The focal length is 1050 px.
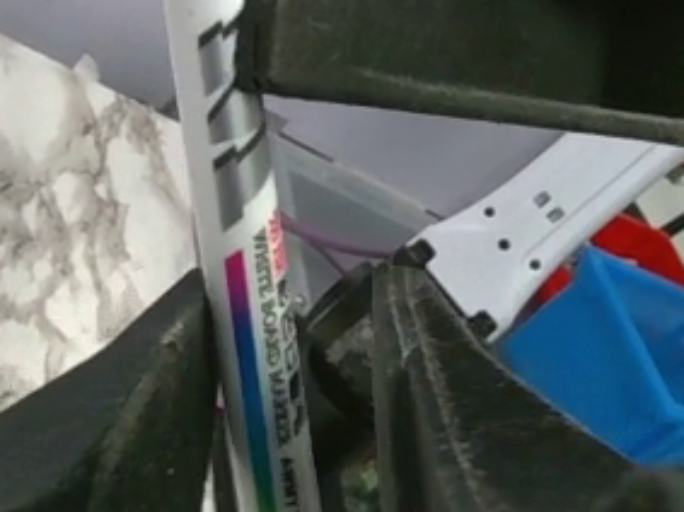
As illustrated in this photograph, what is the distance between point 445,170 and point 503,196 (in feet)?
1.265

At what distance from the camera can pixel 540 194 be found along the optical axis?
20.65 inches

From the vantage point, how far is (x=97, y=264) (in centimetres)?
60.5

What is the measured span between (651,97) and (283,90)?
7.0cm

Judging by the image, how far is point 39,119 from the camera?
65.0cm

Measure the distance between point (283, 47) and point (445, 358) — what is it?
0.137 ft

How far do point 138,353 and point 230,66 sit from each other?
3.6 cm

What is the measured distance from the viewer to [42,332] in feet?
1.788

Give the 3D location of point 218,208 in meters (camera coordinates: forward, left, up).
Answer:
(0.128, 0.015, 0.006)

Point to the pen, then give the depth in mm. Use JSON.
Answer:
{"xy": [213, 85], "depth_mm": 123}

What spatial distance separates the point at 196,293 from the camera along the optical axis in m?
0.132

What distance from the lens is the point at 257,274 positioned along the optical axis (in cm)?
13.0

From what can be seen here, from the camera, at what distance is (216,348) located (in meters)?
0.134

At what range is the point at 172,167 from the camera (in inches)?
28.15

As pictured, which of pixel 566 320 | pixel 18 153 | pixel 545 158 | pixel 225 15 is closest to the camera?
pixel 225 15

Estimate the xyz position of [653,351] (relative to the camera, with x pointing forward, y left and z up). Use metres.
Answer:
(0.888, -0.261, -0.079)

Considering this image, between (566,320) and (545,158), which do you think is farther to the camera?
(566,320)
